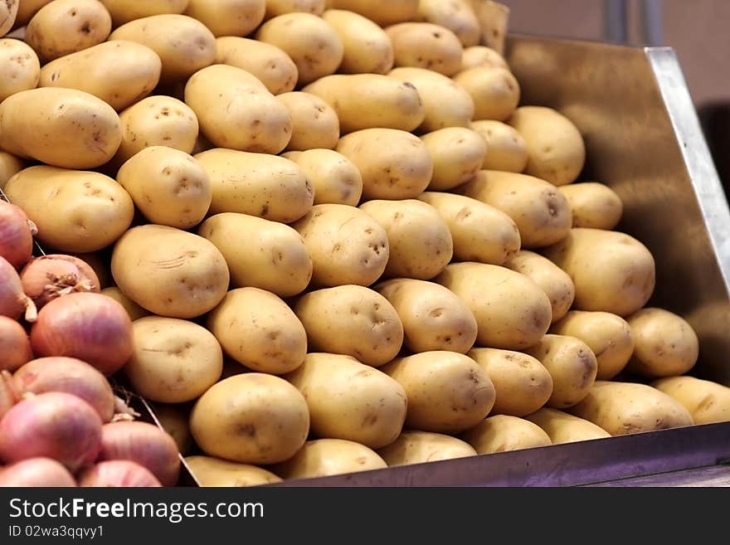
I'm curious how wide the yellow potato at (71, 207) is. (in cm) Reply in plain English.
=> Around 5.8 cm across.
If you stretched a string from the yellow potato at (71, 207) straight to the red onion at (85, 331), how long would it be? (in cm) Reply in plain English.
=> Just about 12.8 cm.
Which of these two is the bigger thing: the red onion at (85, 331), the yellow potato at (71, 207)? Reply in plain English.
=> The yellow potato wins.
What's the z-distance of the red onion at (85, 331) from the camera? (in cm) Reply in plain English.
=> 96.3 cm, roughly.
